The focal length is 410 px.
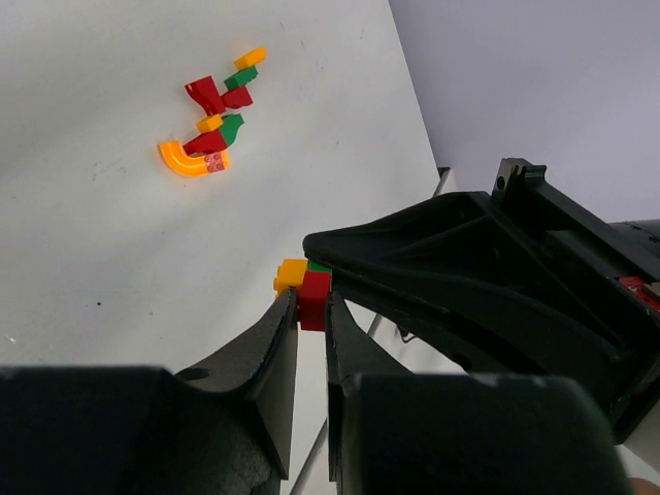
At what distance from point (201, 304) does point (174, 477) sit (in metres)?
0.329

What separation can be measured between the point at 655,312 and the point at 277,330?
0.330 feet

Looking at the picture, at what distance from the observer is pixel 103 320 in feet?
0.943

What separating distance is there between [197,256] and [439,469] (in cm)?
34.5

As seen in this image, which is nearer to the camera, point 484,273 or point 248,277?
point 484,273

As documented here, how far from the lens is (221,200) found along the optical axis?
373 millimetres

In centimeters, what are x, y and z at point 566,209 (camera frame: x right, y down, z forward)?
(8.9, -1.5, 14.9)

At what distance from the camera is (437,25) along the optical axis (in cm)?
67.0

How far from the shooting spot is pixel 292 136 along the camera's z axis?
45.3 centimetres

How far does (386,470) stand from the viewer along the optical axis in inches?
1.18

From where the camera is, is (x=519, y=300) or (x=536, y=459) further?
(x=519, y=300)

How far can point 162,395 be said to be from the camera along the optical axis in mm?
38

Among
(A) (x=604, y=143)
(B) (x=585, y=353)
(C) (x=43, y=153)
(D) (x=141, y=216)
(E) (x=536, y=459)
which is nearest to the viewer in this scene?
(E) (x=536, y=459)

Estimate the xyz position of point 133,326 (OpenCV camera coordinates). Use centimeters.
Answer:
(-14.8, 5.8, 30.5)

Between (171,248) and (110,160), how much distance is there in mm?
81

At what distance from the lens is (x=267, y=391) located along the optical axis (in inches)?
2.98

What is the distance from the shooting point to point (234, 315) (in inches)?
15.24

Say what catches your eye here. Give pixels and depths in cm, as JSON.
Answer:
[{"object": "orange-yellow brick", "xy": [290, 273], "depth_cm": 15.2}, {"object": "small red brick", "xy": [315, 298], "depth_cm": 14.2}]
